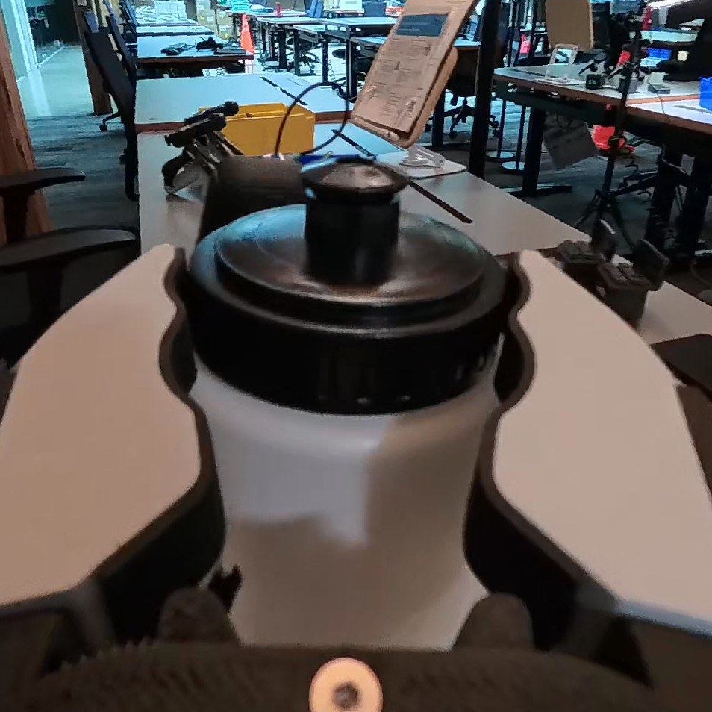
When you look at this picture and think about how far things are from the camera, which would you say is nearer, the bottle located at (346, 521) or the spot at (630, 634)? spot at (630, 634)
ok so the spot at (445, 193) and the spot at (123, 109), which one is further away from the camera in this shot spot at (123, 109)
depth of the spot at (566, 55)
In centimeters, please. 331
